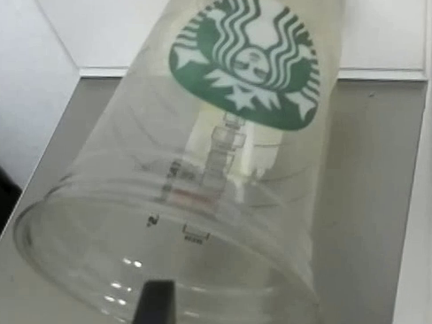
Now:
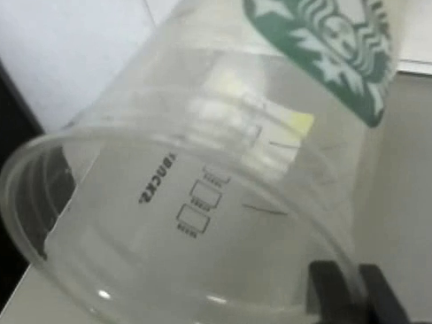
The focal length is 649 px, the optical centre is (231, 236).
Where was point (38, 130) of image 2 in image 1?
out of view
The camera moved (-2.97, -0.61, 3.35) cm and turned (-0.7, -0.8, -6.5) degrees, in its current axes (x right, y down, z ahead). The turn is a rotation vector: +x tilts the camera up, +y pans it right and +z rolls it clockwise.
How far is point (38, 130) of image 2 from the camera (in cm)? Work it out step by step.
In image 1: out of view, so can't triangulate
Depth by eye ≈ 45.9 cm
